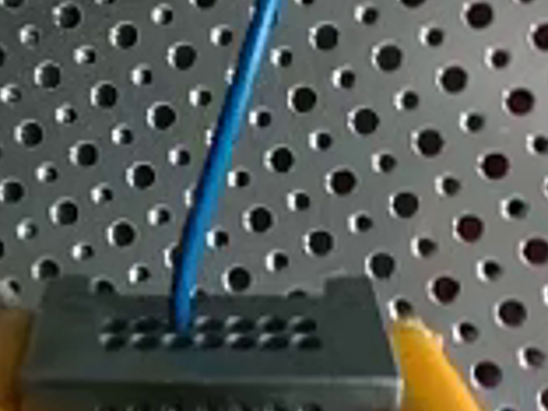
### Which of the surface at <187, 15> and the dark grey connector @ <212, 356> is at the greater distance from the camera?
surface at <187, 15>

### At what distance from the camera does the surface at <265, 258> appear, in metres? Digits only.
0.33

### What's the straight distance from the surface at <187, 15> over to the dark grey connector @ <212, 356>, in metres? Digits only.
0.22

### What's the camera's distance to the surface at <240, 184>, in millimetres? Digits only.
335

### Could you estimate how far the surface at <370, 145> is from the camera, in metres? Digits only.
0.32

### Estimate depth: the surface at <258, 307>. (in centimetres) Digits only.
13

